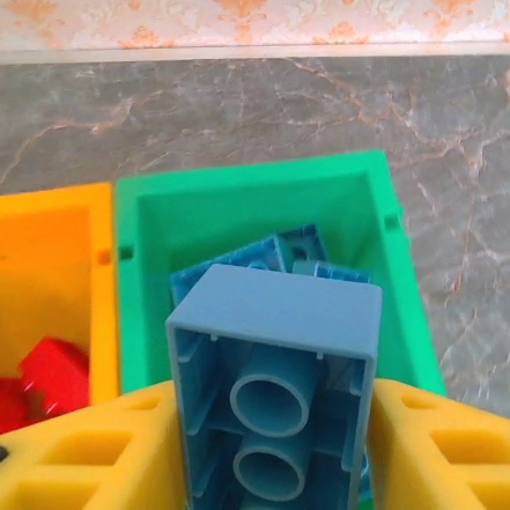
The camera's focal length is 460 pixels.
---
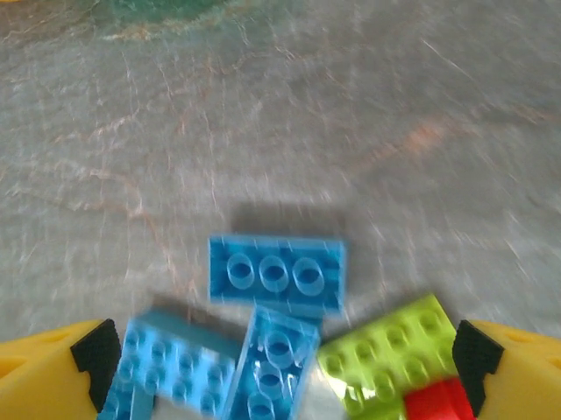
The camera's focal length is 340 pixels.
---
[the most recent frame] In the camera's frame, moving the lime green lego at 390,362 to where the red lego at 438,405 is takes 0.014 metres right, 0.009 metres down and 0.018 metres back.
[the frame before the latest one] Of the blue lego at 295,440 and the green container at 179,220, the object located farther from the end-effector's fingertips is the green container.
